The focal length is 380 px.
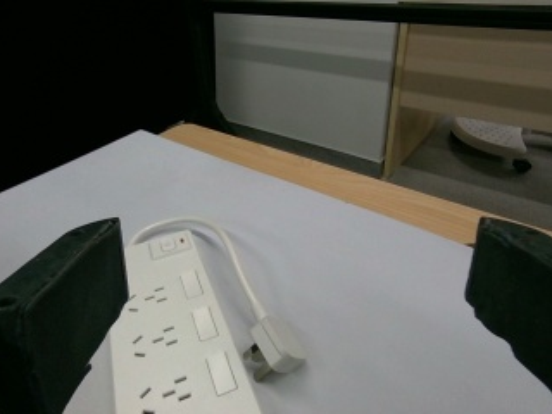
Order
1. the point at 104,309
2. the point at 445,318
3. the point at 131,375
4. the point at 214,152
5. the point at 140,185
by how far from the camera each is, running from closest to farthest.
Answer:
1. the point at 104,309
2. the point at 131,375
3. the point at 445,318
4. the point at 140,185
5. the point at 214,152

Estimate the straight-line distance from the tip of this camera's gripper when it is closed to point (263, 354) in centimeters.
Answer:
18.5

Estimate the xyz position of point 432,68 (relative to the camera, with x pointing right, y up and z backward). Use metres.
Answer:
(0.556, 0.496, -1.350)

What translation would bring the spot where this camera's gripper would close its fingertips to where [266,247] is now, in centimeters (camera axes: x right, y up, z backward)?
(-1.5, -3.5, -27.2)

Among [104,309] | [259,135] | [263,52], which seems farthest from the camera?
[259,135]

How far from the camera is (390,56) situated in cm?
138.1

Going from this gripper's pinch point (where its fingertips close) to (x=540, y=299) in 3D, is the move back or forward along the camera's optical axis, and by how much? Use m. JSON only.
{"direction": "back", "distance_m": 0.039}

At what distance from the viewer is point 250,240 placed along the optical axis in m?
0.396

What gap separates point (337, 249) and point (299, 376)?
5.58 inches

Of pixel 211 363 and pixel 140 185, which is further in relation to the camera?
pixel 140 185

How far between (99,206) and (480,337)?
16.91 inches

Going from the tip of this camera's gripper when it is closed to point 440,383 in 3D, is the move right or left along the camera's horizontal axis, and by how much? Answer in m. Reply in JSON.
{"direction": "right", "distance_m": 0.108}

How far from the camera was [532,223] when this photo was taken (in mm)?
1378

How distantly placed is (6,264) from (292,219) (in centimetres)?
30.8

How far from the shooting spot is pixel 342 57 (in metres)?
1.482

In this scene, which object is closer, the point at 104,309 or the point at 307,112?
the point at 104,309

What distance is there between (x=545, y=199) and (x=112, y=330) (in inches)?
66.51

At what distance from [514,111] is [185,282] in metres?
1.360

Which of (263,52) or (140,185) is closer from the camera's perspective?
(140,185)

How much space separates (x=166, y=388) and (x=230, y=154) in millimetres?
414

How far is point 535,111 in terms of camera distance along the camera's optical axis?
49.11 inches

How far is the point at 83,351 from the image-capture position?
2.85 inches

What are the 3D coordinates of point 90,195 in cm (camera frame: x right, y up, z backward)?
(-24.5, 1.5, -48.7)

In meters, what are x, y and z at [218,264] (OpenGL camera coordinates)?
(-0.057, -0.057, -0.368)

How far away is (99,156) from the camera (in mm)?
582

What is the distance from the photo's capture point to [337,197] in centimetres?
48.6

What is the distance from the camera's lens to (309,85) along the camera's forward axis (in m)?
1.616
